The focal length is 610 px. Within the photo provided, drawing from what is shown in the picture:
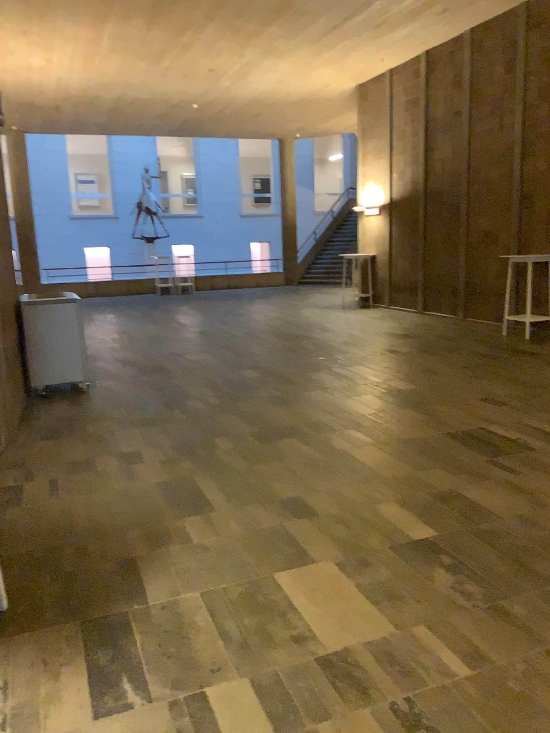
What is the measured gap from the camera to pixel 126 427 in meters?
4.94

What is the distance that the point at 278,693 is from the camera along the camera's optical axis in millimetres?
2064

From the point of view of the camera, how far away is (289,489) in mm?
3771

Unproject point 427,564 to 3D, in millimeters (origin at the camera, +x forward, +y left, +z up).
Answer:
(2863, -720, -968)

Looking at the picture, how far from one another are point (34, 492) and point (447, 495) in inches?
100

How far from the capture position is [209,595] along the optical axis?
2.67m

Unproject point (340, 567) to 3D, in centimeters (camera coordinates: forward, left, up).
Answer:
(286, -32, -98)

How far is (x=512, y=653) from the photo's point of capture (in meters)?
2.25

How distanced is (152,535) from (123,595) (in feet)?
1.80

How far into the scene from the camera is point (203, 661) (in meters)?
2.25

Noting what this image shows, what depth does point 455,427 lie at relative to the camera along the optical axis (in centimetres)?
491

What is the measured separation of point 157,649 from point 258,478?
1.70 meters

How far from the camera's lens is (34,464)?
14.1ft

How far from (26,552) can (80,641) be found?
86 centimetres

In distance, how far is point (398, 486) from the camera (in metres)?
3.77

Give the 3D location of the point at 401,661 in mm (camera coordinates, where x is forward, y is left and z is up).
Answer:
(2213, -463, -1102)
